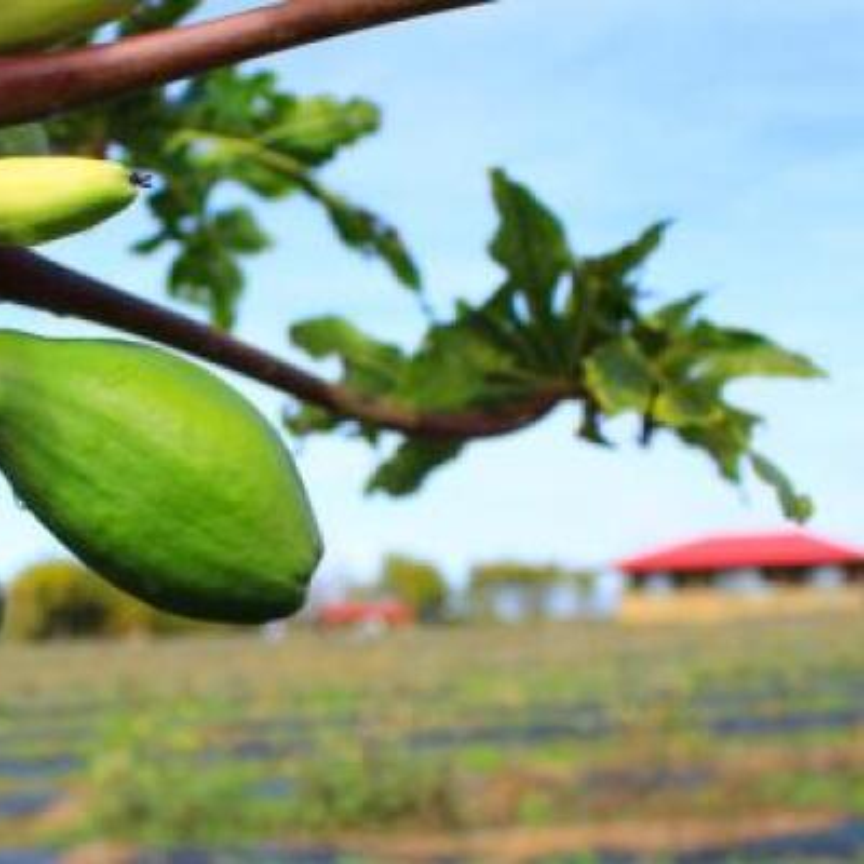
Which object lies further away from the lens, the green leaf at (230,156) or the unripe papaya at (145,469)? I think the green leaf.
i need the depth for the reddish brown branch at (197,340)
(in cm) Approximately 157.0 centimeters.
